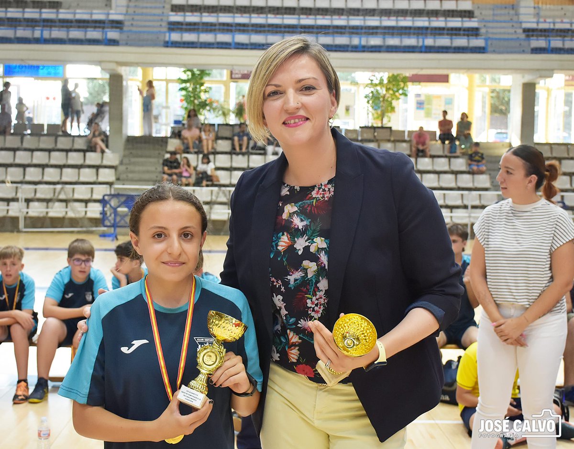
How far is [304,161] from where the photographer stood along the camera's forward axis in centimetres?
152

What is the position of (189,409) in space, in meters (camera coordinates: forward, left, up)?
(1.52, 0.25, -0.47)

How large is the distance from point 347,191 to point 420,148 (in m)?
14.6

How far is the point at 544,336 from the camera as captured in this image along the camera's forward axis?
257cm

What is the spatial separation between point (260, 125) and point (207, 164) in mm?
12452

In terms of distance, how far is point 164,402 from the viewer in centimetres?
150

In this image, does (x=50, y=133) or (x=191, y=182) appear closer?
(x=191, y=182)

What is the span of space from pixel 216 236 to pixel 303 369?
39.9 ft

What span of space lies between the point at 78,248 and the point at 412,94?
20.4 metres

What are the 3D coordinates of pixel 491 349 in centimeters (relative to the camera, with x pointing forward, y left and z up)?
(260, -89, -55)

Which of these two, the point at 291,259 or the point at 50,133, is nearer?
the point at 291,259

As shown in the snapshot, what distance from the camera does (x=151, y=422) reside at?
140 cm

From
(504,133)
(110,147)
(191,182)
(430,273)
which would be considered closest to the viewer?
(430,273)

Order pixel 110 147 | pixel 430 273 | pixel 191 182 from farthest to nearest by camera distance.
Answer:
pixel 110 147 → pixel 191 182 → pixel 430 273

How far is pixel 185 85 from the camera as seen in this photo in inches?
812

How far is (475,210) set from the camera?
13.7m

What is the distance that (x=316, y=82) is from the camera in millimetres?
1473

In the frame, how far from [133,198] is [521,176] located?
34.7 feet

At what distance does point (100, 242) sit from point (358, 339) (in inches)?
440

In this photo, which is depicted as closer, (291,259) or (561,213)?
(291,259)

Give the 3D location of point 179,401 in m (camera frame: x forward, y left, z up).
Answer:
(1.39, 0.25, -0.42)

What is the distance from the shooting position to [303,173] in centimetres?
154

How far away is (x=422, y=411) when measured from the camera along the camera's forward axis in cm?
150
